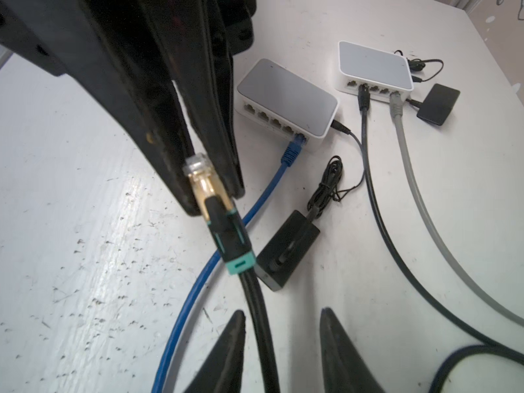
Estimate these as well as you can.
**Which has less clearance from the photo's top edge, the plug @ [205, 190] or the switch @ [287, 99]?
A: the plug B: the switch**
B

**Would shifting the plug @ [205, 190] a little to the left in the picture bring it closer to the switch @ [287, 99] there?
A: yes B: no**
B

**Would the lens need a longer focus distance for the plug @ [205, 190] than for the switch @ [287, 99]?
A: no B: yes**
A

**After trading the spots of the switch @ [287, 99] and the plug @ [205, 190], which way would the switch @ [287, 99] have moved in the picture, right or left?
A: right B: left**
B

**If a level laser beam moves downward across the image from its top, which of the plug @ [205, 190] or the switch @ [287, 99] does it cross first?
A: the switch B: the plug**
A

